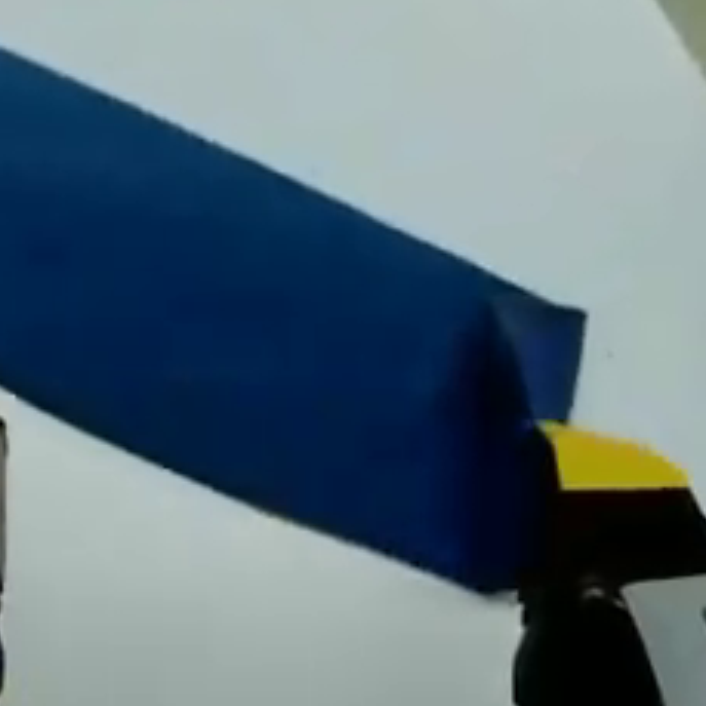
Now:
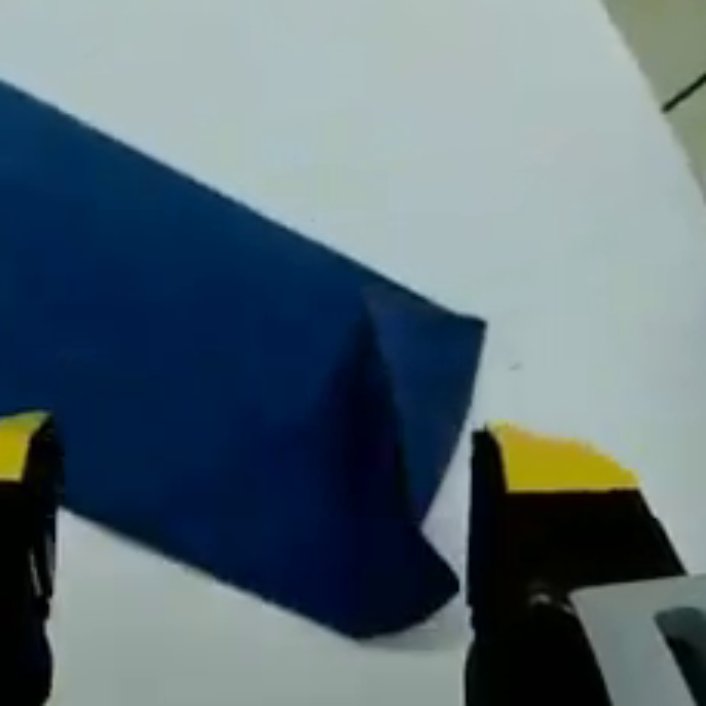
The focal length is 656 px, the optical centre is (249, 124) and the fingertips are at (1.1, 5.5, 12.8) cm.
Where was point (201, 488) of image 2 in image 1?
[333, 469]
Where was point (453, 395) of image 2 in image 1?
[562, 380]
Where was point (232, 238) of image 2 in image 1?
[349, 242]
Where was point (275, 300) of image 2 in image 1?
[393, 297]
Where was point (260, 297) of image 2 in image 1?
[379, 295]
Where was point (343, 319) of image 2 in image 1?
[459, 315]
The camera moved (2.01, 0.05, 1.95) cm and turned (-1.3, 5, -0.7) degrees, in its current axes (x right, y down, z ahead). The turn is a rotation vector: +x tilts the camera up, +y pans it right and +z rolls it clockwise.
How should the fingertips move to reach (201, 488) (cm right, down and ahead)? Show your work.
Same point in image 1: (333, 469)
Lens distortion: too large to triangulate
Depth by eye ~ 14.5 cm
Right of the camera ~ -1.2 cm
Down from the camera ~ 9.1 cm
From the fingertips = (right, down, depth) - fingertips = (-1.2, 9.1, 14.5) - (1.1, 5.5, 12.8) = (-2.3, 3.6, 1.7) cm
Would the fingertips close on that exact spot? no
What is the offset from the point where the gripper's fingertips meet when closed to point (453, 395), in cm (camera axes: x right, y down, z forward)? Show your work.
Same point in image 1: (562, 380)
Lens distortion: too large to triangulate
Depth by eye ~ 15.9 cm
Right of the camera ~ 5.5 cm
Down from the camera ~ 7.3 cm
From the fingertips = (right, down, depth) - fingertips = (5.5, 7.3, 15.9) - (1.1, 5.5, 12.8) = (4.4, 1.8, 3.1) cm
Would the fingertips close on that exact spot? no
